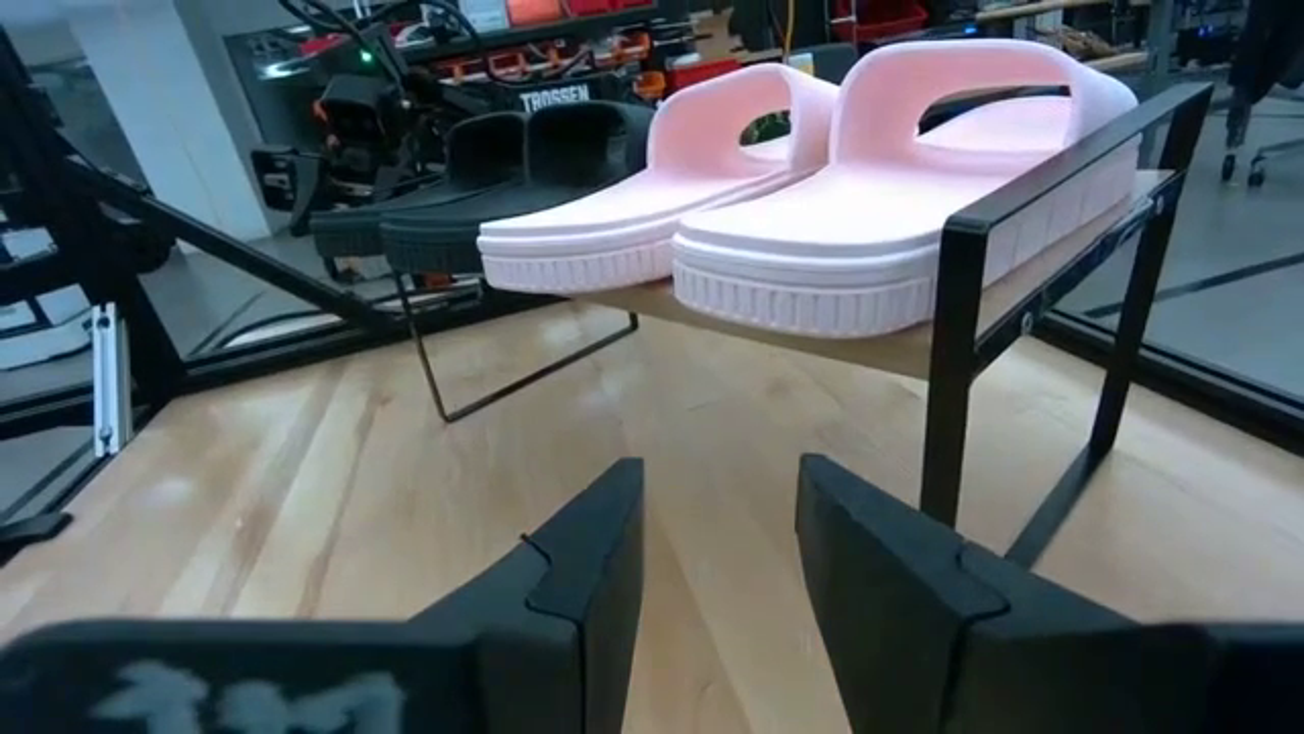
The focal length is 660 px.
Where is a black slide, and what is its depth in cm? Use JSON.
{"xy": [585, 135], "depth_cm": 36.8}
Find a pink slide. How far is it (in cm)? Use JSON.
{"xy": [807, 261], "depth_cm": 16.4}
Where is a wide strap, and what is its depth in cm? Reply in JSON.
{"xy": [703, 119], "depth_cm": 31.5}
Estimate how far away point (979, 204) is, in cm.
16.3
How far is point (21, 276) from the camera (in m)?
0.61
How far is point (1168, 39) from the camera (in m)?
3.07
